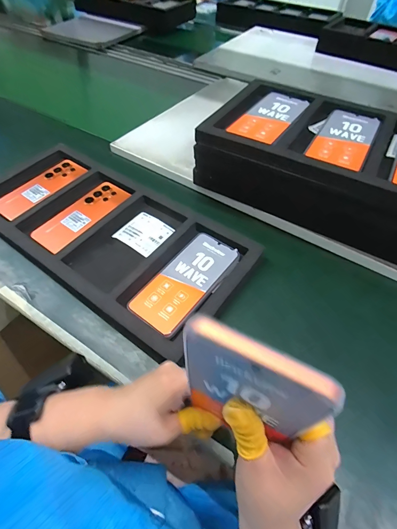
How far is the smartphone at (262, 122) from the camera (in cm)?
48.0
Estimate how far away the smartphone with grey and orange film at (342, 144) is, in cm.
44.3
